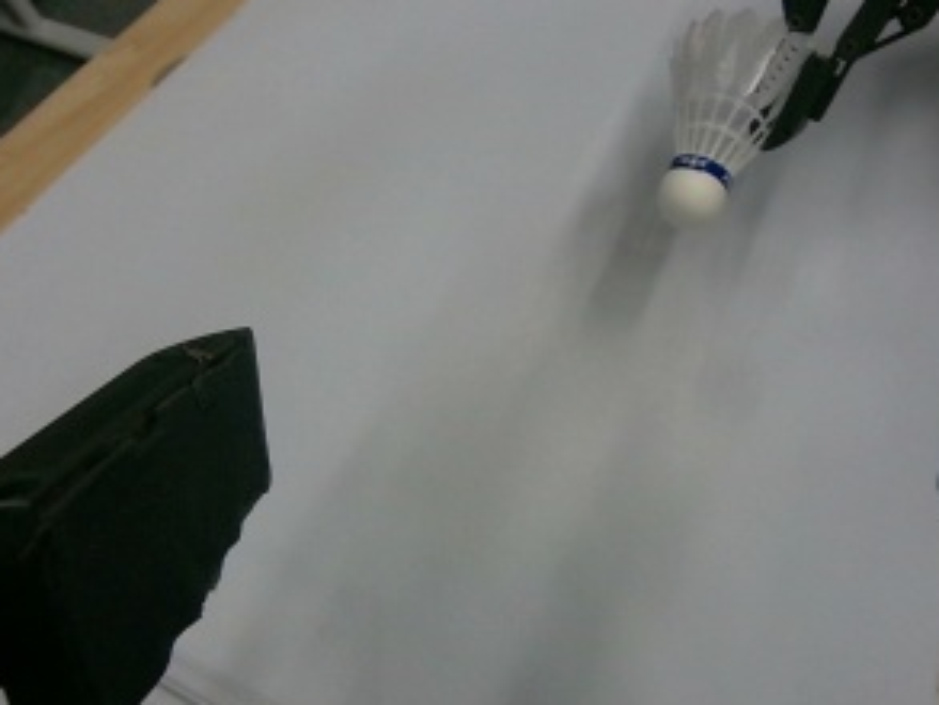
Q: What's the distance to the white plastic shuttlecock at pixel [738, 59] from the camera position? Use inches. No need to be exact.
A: 11 inches
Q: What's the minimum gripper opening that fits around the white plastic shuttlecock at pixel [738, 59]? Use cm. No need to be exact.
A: 4 centimeters
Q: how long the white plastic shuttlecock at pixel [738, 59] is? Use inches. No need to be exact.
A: 3 inches
